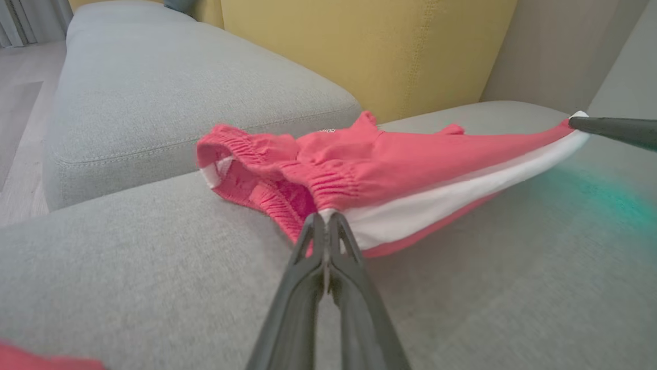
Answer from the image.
From the camera's viewpoint, the farther of the surface at (x=88, y=106) and the surface at (x=231, y=54) is the surface at (x=231, y=54).
From where the picture was taken, the surface at (x=589, y=73) is about 0.58 m away.
The surface at (x=583, y=215) sits 0.24 m from the camera.
The z-distance from the camera to the surface at (x=507, y=4) is 0.57 m.
The estimated distance from the surface at (x=93, y=268) to the surface at (x=507, y=4) is 0.78 m.
The scene depth at the surface at (x=315, y=272) is 0.08 m.
The range from the camera to the surface at (x=93, y=268) is 0.17 m.
